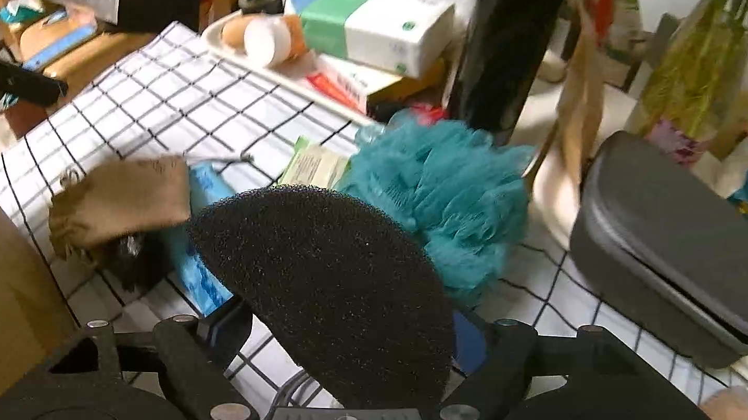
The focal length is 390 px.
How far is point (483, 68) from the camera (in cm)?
27.3
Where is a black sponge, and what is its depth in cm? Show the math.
Position in the image: (331, 285)
Edge pixels: (279, 342), (401, 230)
Apparent size = sqrt((401 - 279)**2 + (342 - 230)**2) = 166 px
Physical size ~ 5.1 cm
Depth = focal length * physical size / apparent size = 390 * 5.1 / 166 = 12.0 cm
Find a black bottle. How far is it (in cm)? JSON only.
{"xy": [514, 9], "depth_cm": 22.3}
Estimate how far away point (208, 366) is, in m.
0.071
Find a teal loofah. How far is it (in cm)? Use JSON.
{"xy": [441, 191], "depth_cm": 21.1}
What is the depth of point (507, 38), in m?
0.242
